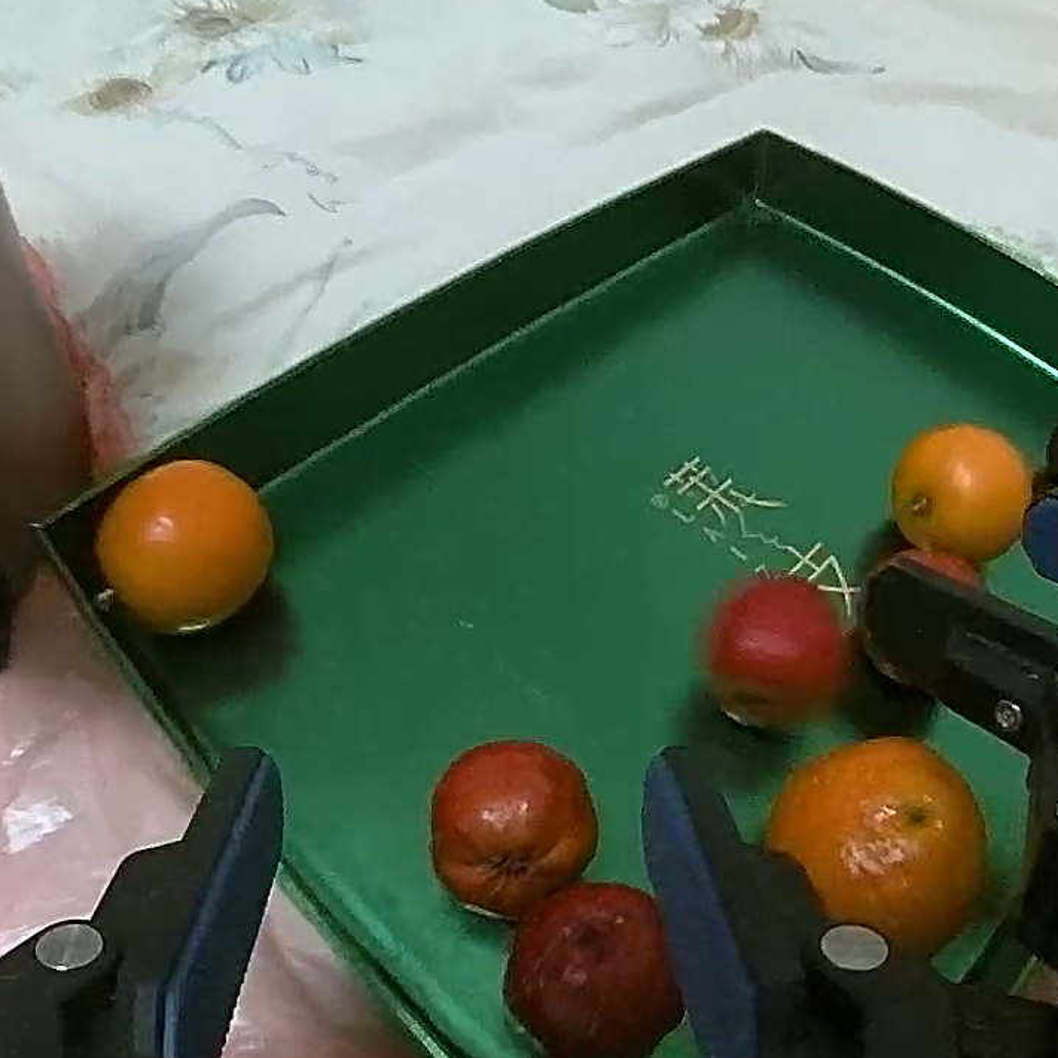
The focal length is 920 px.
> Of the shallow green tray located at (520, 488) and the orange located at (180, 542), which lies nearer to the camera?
the orange
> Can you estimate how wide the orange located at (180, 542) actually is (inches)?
1.5 in
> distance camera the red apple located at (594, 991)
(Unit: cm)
13.1 cm
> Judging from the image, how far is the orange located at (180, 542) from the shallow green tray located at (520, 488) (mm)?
92 mm
